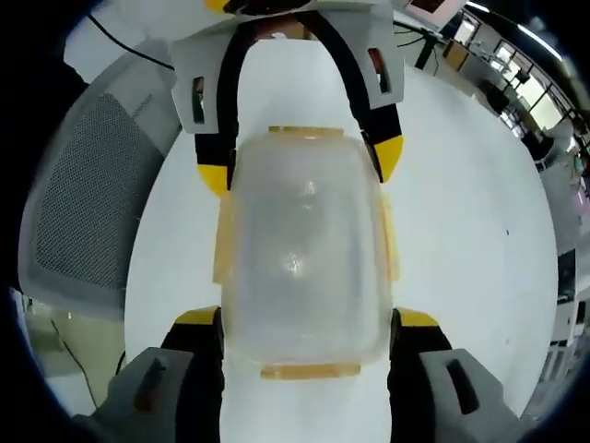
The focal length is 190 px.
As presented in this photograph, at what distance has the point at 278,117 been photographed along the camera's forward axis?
0.243 metres

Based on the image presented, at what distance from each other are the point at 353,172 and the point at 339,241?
6.5 cm

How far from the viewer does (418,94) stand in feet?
0.999

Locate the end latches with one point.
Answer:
(308, 371)

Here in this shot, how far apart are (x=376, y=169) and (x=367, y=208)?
0.050 m

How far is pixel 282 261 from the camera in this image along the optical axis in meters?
0.154

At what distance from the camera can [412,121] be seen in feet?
0.867

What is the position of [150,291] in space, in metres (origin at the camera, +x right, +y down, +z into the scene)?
(-0.172, 0.076, 0.163)

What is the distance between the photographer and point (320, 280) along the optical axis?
0.150 metres

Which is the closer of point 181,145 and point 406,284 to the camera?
point 406,284

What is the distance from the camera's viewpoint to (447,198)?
21.8 centimetres

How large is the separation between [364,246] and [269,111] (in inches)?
8.93

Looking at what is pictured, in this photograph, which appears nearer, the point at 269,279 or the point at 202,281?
the point at 269,279

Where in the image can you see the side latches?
(386, 242)

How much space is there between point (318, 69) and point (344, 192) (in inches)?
12.17

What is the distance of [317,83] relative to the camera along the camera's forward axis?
27.8 cm

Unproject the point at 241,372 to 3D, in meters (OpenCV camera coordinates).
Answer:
(-0.060, 0.146, 0.145)

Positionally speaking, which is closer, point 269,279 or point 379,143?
point 379,143

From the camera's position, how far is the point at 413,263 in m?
0.188
